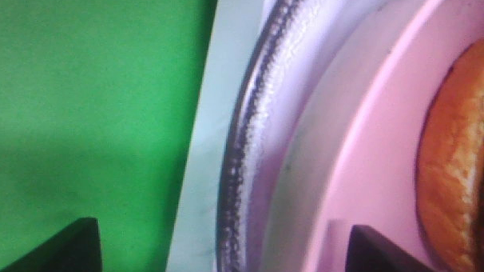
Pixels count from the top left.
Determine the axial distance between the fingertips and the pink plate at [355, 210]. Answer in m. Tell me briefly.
Around 0.022m to go.

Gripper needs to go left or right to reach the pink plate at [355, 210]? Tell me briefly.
Right.

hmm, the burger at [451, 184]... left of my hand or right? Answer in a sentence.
For the burger at [451, 184], it's right.

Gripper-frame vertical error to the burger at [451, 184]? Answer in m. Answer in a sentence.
Shift 0.010m up to line up.

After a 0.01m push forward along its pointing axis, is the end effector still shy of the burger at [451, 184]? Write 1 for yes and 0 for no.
1

